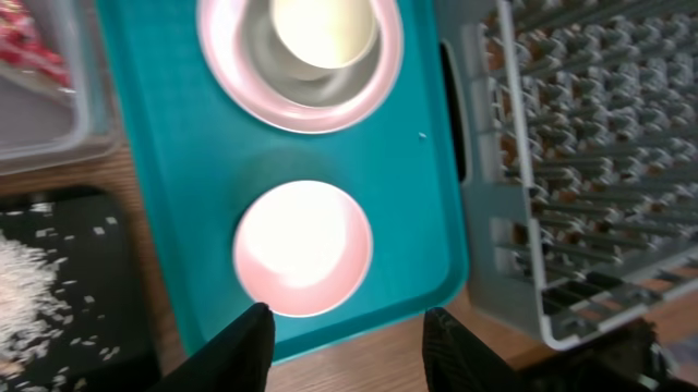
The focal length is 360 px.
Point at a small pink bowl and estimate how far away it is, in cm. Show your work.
Pixel: (303, 237)
Endpoints: (233, 248), (372, 248)
Size in pixels = 372 − 233 = 139 px
True size ≈ 12.2 cm
Depth = focal length × true size ÷ size in pixels = 360 × 12.2 ÷ 139 = 31.6 cm
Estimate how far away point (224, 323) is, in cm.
33.5
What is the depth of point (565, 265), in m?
0.443
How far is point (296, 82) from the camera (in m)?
0.329
